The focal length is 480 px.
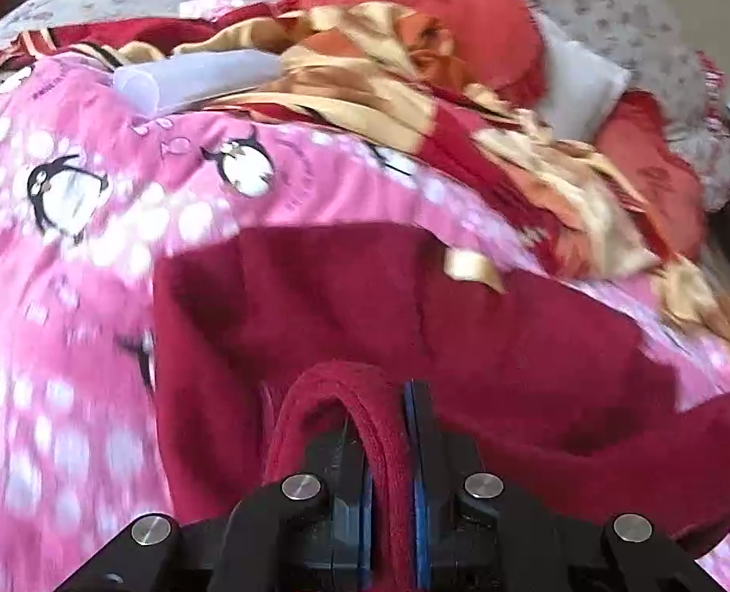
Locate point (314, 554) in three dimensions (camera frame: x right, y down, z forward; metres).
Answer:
(-0.008, 0.042, 0.070)

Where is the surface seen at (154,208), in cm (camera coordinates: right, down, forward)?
(-12.2, -5.0, 25.8)

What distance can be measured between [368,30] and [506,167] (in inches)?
8.87

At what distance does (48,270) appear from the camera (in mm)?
217

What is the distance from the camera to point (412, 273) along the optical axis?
28.8cm

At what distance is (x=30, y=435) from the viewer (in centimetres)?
16.7

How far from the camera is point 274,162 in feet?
0.960

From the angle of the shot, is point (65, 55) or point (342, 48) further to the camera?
point (342, 48)

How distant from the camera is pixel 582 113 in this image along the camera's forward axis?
76.1 cm

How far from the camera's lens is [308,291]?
25.8 cm

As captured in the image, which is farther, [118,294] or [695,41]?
[695,41]

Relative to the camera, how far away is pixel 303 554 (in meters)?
0.070

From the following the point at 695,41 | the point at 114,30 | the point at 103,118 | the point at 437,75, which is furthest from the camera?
the point at 695,41

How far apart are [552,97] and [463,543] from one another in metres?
0.792

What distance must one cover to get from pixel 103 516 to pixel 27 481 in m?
0.037

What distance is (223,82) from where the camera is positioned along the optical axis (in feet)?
1.062

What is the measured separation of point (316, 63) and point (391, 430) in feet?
1.290

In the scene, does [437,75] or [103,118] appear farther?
[437,75]

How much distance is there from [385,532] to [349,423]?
0.085 feet

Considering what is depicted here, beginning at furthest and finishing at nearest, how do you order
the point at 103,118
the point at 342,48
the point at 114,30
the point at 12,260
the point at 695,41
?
the point at 695,41 → the point at 342,48 → the point at 114,30 → the point at 103,118 → the point at 12,260

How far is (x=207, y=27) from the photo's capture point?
0.377 metres

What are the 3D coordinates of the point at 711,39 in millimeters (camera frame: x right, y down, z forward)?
(977, -724, 962)

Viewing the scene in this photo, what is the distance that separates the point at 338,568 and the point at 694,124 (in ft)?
4.161
